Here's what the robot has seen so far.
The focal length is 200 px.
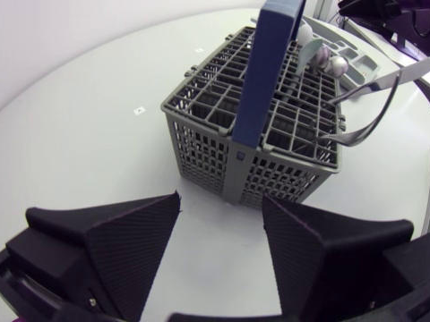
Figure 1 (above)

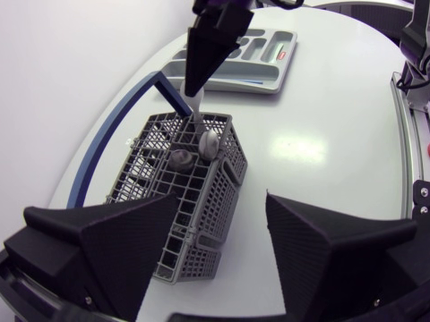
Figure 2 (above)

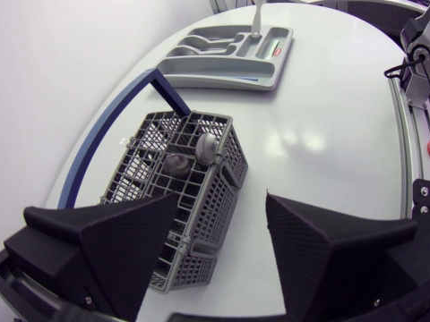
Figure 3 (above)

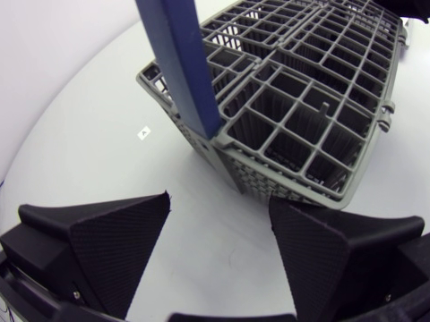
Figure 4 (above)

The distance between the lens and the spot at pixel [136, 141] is 26.0cm.
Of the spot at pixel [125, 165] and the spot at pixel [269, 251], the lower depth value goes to the spot at pixel [269, 251].
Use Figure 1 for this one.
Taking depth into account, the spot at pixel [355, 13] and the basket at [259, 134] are 27.9cm apart.
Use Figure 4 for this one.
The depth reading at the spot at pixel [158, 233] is 9.6cm.
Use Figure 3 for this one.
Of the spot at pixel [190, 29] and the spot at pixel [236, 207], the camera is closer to the spot at pixel [236, 207].
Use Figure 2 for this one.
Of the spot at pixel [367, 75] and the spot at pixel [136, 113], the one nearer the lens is the spot at pixel [367, 75].
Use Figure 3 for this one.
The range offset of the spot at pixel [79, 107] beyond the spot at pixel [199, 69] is 7.8cm.
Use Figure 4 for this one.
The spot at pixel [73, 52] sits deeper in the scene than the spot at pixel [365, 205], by 22.3cm.
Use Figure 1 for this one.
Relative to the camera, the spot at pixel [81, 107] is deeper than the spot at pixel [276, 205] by 24.3cm.
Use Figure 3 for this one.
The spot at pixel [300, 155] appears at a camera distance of 31.7cm.
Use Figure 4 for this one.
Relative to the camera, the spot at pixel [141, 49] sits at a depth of 36.6cm.
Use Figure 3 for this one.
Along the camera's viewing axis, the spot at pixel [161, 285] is 17.3cm out.
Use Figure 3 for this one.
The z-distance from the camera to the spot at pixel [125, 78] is 69.7cm.
